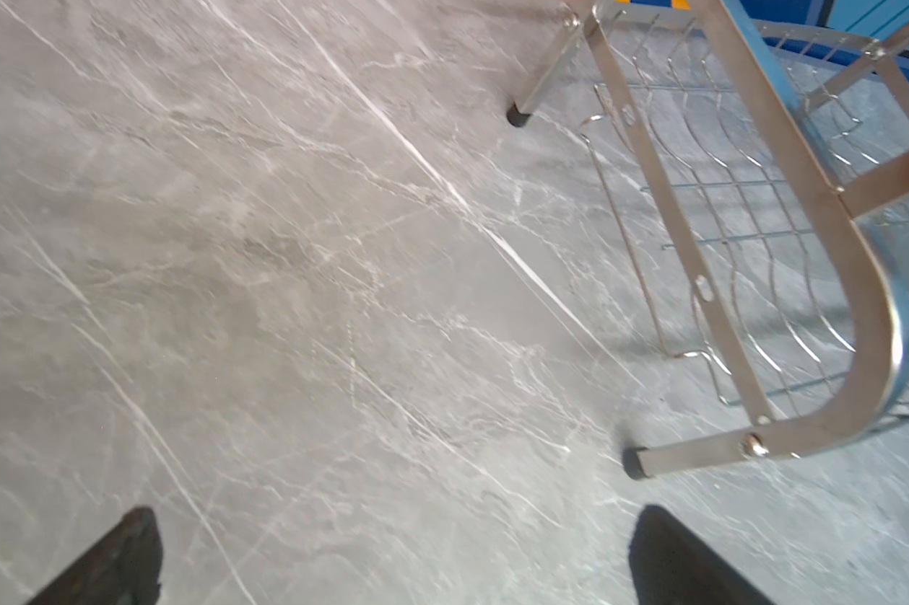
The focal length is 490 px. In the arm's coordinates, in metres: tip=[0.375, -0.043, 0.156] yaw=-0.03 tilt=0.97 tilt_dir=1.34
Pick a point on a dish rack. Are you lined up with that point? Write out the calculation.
Dish rack: at (867, 301)
Going straight down, the gripper lands at: (305, 534)
Offset right in the image ≈ 0.166 m
Offset up in the image ≈ 0.064 m
Image right, in the arm's axes = (cos(yaw), sin(yaw)) = (cos(-0.03), sin(-0.03)) = (1.000, -0.030)
Image up, in the arm's axes = (-sin(yaw), cos(yaw)) = (0.030, 1.000)
Move = offset right · image right + offset up · image up = 0.166 · (1.000, -0.030) + 0.064 · (0.030, 1.000) = (0.168, 0.059) m
Goal = tip + move = (0.375, -0.043) + (0.168, 0.059) = (0.543, 0.016) m
Length of the move = √(0.168² + 0.059²) = 0.178 m
Lined up (within 0.02 m)? 0.178 ≥ 0.02, so no
